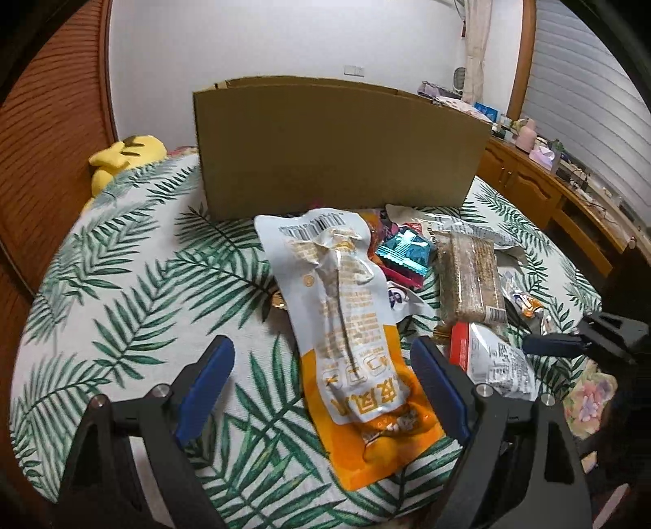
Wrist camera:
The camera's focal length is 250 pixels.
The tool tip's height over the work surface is 0.016 meters.
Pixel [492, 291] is 0.025 meters above the work surface.
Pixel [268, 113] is 0.100 meters above the work surface.
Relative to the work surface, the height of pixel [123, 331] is 0.000 meters.
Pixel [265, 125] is 0.090 meters above the work surface.
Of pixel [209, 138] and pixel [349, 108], pixel [209, 138] is lower.
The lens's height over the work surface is 0.133 meters.
